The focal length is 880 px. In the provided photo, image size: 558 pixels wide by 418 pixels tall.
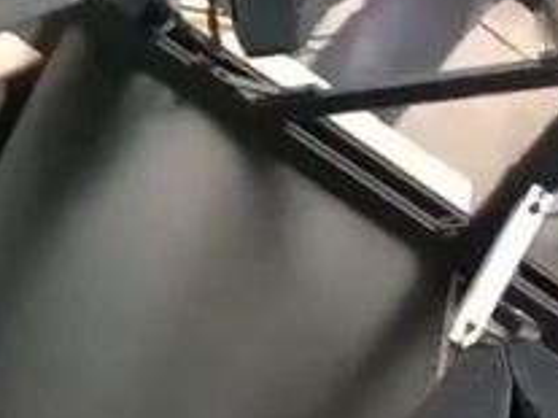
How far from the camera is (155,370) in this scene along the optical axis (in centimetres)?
50.4

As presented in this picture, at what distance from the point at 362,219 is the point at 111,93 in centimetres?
22.4

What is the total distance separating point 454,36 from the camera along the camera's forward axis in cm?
211.4

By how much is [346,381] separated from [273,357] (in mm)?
55

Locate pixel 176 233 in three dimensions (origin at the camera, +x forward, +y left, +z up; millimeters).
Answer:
(607, 66, -17)

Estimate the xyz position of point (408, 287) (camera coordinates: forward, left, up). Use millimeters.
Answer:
(705, -106, -64)

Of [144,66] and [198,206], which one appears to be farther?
[144,66]

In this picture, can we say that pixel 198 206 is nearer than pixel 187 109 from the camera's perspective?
Yes

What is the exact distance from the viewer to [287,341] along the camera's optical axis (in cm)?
58.2

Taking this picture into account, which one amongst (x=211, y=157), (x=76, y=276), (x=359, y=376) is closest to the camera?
(x=76, y=276)

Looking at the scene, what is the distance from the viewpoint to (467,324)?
691mm

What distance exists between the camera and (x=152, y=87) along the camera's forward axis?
729mm

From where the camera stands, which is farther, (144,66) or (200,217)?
(144,66)

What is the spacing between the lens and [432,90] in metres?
0.718

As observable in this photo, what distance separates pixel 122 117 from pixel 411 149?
32.5 centimetres

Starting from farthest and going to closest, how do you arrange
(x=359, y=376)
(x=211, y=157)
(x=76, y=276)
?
(x=211, y=157) > (x=359, y=376) > (x=76, y=276)

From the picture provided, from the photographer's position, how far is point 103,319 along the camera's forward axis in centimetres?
51.5

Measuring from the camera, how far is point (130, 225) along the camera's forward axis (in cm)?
59.2

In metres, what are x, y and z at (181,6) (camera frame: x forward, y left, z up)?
(0.786, 0.080, 0.174)

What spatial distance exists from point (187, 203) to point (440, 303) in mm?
225

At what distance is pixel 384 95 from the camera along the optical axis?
730mm

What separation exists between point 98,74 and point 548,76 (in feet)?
1.158
